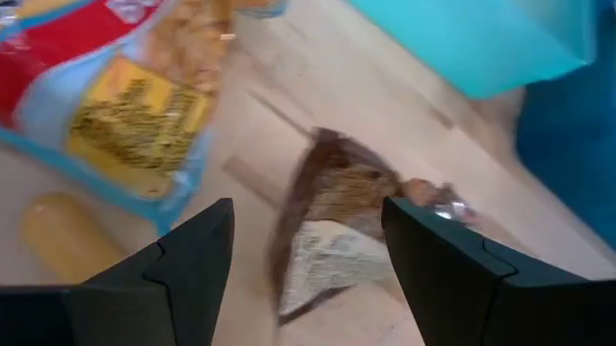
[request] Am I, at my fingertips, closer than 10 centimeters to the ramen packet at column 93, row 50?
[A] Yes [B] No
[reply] A
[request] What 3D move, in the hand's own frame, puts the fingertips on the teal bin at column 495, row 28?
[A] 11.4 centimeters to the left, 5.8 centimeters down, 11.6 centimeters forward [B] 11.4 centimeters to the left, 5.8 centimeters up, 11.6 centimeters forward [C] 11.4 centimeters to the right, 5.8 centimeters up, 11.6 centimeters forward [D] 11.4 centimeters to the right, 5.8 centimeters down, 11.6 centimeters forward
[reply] C
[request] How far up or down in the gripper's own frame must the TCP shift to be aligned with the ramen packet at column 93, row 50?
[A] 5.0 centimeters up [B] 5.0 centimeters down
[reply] A
